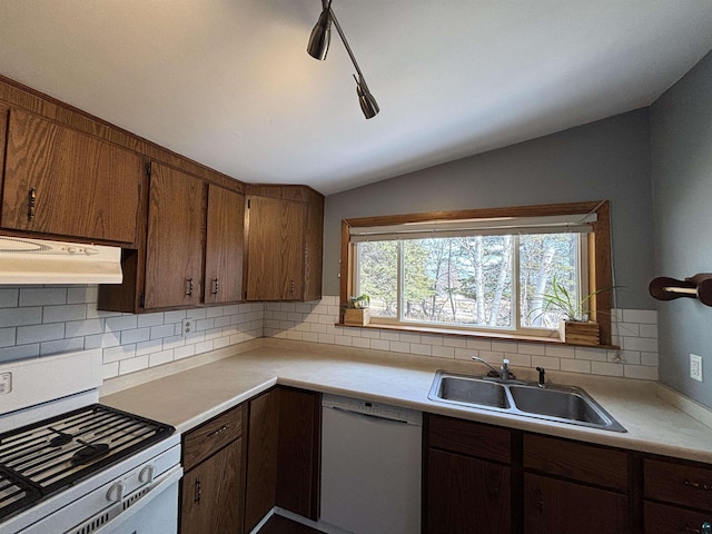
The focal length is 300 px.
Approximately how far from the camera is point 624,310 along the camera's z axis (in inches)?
71.3

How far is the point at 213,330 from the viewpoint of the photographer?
2.24 m

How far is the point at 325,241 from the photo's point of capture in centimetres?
259

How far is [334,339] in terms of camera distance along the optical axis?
2.49m

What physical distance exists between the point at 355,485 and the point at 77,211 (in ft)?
6.27

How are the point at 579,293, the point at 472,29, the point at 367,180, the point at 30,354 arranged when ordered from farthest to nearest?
the point at 367,180 > the point at 579,293 > the point at 30,354 > the point at 472,29

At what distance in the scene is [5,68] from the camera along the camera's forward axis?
0.99 metres

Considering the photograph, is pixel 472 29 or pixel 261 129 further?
pixel 261 129

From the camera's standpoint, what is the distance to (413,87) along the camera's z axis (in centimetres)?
135

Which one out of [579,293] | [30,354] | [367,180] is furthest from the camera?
[367,180]

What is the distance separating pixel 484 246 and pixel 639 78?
1.16 metres

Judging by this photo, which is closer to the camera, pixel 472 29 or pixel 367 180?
pixel 472 29

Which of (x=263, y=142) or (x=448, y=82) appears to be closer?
(x=448, y=82)

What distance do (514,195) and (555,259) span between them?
0.51 meters

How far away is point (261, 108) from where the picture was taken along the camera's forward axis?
4.53 ft

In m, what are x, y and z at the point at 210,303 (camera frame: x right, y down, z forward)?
(-0.91, 0.23, 1.89)

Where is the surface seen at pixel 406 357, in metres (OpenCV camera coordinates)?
(0.38, 0.67, 2.25)

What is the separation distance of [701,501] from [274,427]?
1.95 m

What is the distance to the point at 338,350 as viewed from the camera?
8.07ft

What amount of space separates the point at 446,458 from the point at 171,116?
2.08 metres

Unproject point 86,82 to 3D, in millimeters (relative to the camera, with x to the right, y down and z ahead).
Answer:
(-977, -667, 1095)

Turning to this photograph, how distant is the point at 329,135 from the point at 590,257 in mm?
1796

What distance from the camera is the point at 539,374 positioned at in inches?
74.4
